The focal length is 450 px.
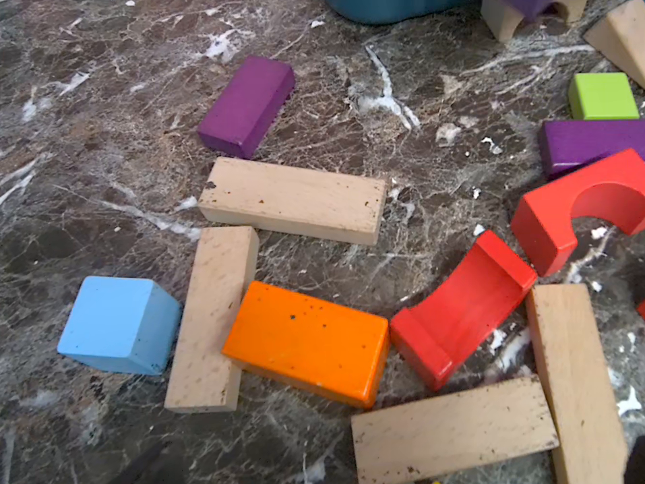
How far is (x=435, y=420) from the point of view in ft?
0.565

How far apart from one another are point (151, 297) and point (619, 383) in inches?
7.73

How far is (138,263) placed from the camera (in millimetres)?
243

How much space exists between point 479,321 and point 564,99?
0.143m

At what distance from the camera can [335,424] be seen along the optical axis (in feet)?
0.636

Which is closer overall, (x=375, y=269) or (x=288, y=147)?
(x=375, y=269)

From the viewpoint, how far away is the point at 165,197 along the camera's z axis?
0.258 meters

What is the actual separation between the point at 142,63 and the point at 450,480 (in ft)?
0.932

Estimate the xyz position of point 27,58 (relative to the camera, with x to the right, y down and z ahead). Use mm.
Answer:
(-187, -113, 324)

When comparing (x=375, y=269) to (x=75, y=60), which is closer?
(x=375, y=269)

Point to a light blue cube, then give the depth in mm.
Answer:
(119,323), 197 mm

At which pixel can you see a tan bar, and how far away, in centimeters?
[213,317], 20.8 centimeters

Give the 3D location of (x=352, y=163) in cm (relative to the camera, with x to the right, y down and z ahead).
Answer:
(1.8, -4.1, 24.7)

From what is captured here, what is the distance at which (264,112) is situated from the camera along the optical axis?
0.257m

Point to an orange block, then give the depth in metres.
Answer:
(308, 340), 0.180 metres

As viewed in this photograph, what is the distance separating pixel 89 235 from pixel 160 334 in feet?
0.255

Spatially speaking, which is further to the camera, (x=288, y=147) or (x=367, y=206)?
(x=288, y=147)

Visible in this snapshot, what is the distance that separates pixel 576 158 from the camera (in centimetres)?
20.8

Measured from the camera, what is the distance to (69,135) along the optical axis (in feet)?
0.947

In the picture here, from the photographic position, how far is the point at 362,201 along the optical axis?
21.9cm

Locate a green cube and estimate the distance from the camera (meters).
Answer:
(602, 95), 0.220 meters
